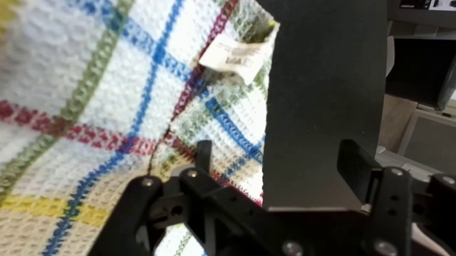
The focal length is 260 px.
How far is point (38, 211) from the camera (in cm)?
11.2
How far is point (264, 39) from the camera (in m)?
0.154
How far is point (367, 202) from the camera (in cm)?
13.3
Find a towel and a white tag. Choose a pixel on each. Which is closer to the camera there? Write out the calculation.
Towel: at (117, 71), depth ≈ 10.6 cm
White tag: at (234, 58), depth ≈ 14.1 cm
Comparison: 10.6 < 14.1
Closer to the camera: towel
